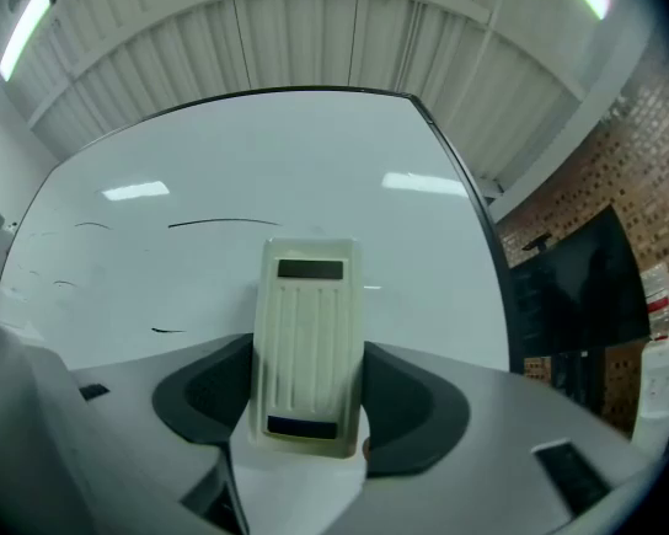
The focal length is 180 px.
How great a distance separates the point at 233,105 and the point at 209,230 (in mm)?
250

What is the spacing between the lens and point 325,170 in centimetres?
15.6

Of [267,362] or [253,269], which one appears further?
[253,269]

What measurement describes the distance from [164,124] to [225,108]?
0.415 ft

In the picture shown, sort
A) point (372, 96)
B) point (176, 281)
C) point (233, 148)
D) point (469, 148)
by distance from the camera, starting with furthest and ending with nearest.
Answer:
1. point (469, 148)
2. point (372, 96)
3. point (233, 148)
4. point (176, 281)

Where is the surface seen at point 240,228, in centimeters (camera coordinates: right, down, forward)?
(-7.2, -2.9, 12.8)

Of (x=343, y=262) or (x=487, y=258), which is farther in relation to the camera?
(x=487, y=258)

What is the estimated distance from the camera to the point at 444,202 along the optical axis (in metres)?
0.156

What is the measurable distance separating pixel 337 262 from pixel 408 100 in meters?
0.353

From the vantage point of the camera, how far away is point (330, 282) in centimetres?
9.4

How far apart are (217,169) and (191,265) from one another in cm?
10.5

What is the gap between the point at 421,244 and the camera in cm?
13.7

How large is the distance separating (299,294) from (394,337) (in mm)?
65

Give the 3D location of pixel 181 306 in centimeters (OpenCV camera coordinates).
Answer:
(-10.4, 3.0, 10.4)

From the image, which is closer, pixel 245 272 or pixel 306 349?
pixel 306 349

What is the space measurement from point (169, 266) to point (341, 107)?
0.283m

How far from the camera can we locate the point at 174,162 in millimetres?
152

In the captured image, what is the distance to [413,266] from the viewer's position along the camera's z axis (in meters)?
0.130

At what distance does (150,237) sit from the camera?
0.387 feet

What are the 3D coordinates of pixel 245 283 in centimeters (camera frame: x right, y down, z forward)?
(-5.9, 1.1, 11.5)

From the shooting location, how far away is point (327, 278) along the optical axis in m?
0.094

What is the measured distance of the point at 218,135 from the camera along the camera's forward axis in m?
0.171

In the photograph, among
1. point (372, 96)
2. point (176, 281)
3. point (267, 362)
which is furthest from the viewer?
point (372, 96)
